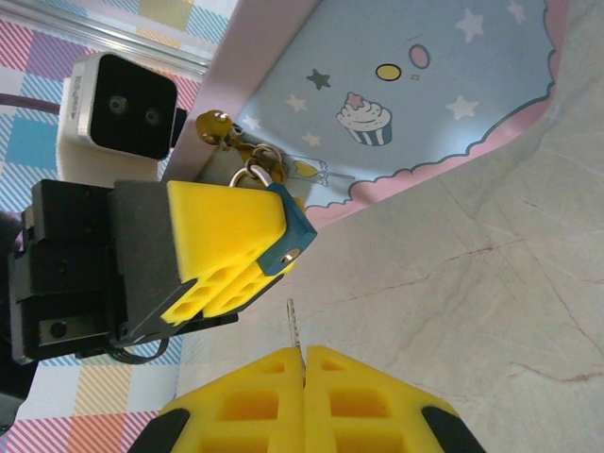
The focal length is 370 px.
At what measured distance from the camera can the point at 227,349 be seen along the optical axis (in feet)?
1.441

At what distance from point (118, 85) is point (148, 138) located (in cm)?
2.7

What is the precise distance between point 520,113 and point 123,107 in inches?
6.16

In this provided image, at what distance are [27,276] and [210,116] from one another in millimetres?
87

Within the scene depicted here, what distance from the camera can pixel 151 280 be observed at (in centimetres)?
12.5

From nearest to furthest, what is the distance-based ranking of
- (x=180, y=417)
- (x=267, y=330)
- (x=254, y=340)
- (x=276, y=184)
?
(x=180, y=417) → (x=276, y=184) → (x=267, y=330) → (x=254, y=340)

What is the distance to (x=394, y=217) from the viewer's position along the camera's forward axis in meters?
0.209

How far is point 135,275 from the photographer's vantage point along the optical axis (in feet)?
0.431

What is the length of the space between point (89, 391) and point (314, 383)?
2.495 ft

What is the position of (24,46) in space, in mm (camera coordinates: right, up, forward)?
(-513, 340, 689)

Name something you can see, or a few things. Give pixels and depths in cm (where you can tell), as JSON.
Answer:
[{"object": "marbled worktop", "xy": [472, 283], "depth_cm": 15.8}, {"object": "padlock", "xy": [288, 231], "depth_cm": 12.7}, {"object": "key", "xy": [293, 328]}]

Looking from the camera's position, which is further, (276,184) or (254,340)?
(254,340)

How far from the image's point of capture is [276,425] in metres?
0.060

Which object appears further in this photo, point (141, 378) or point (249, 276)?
point (141, 378)

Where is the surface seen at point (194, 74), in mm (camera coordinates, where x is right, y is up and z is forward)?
(-229, 343, 823)

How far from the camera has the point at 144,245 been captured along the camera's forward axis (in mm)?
128

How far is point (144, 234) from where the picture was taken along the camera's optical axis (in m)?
0.129

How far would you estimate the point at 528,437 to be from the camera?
0.423ft
